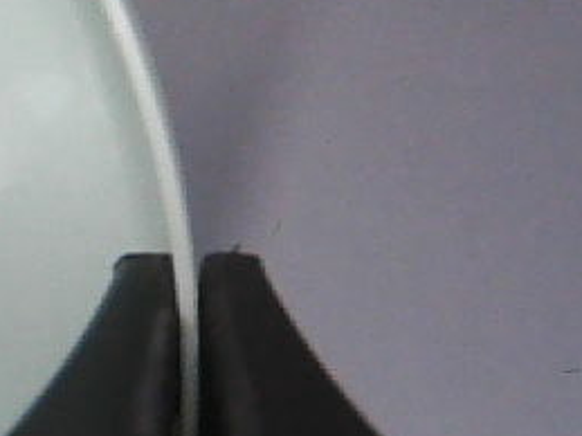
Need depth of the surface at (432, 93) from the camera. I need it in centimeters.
Around 175.6 cm.
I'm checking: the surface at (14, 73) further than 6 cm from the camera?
Yes.
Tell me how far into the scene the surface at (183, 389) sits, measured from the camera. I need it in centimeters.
Somewhere near 10.9 cm.
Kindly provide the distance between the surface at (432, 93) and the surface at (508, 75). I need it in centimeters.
I get 13.6 cm.
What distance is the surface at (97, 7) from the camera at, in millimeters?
Somewhere near 127 mm.
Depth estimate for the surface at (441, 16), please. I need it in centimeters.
It's 190.0 cm away.
